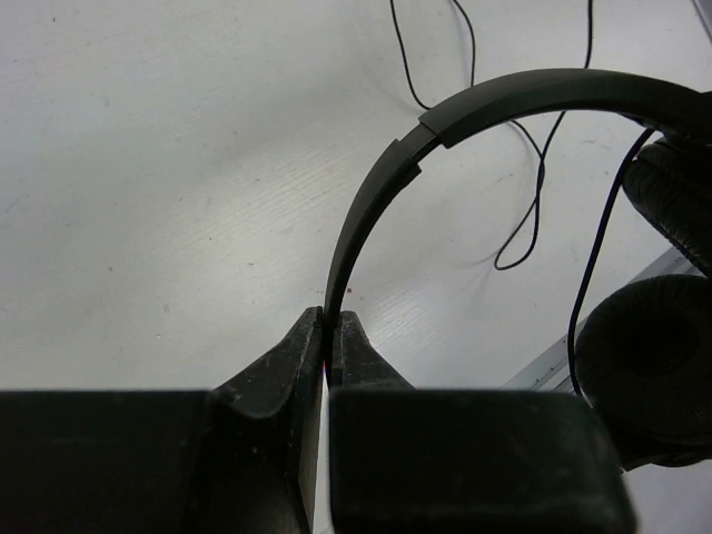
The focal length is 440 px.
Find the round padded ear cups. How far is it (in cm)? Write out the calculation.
Position in the image: (645, 356)
Edge pixels: (643, 279), (643, 464)
Size in the image = 464 - 279 = 185 px
Physical size ~ 7.0 cm
Depth = focal length * physical size / size in the image = 440 * 7.0 / 185 = 16.6 cm
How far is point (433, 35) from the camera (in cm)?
38.6
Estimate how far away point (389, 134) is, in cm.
36.6
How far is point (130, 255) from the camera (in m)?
0.30
